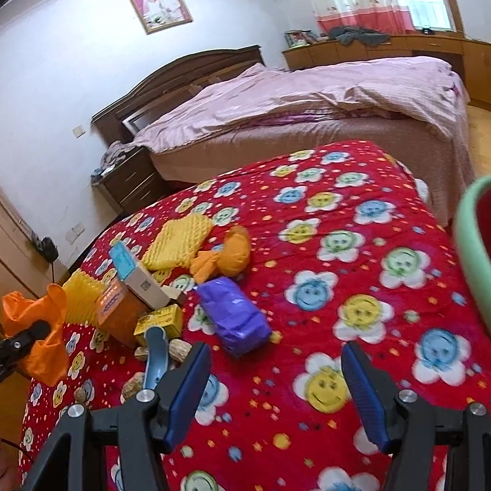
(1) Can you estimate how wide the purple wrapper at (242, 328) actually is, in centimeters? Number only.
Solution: 3.2
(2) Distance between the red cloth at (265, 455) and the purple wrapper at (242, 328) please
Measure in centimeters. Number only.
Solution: 8.3
